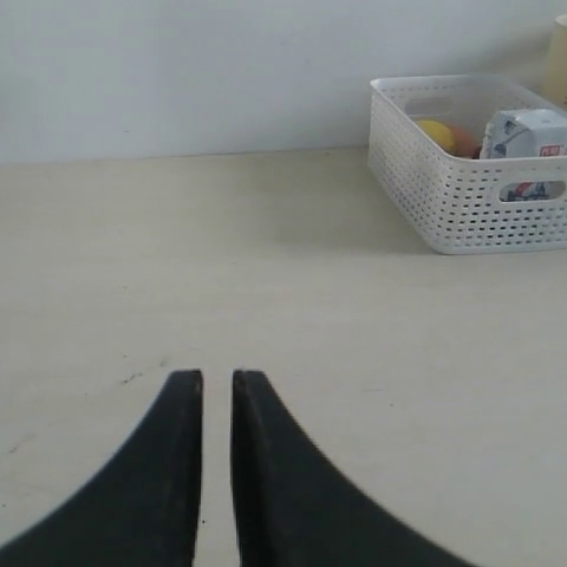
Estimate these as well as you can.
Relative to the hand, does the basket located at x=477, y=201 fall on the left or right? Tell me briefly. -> With the gripper as reference, the basket located at x=477, y=201 sits to the right.
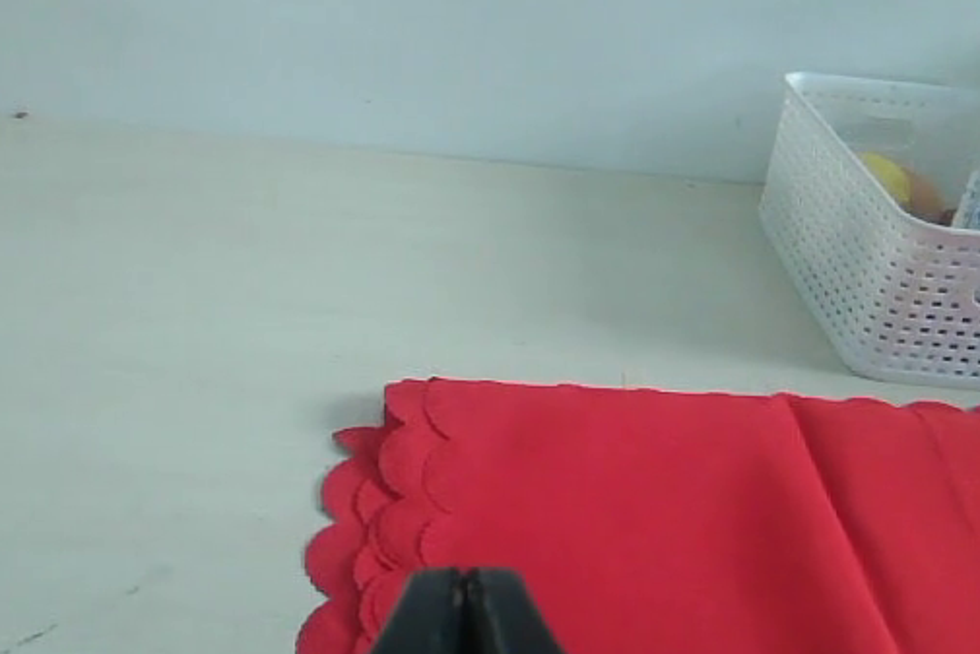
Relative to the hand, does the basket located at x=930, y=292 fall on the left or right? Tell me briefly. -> With the gripper as reference, the basket located at x=930, y=292 sits to the right.
